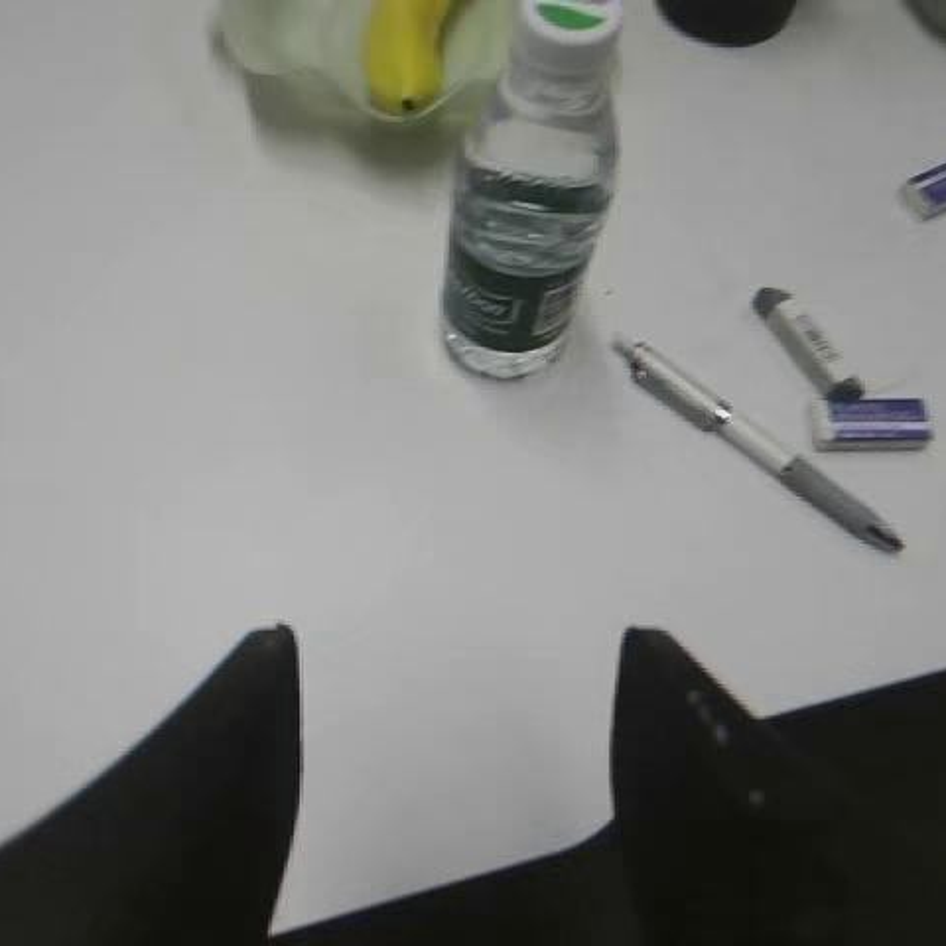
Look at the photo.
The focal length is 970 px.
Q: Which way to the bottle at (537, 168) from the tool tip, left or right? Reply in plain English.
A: Hmm, right.
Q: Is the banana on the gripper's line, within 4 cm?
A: No
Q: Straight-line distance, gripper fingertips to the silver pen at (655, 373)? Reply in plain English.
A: Around 31.8 cm to the silver pen.
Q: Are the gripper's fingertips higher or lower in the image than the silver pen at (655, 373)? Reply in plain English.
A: The gripper's fingertips are lower in the image.
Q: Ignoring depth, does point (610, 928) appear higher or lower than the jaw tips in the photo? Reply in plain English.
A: Point (610, 928) is lower in the photo.
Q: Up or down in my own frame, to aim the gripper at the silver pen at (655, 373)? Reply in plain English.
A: For pointing at the silver pen at (655, 373), the required vertical shift in the end effector's frame is down.
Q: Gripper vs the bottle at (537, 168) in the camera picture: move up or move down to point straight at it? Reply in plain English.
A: It has to go up to point at the bottle at (537, 168).
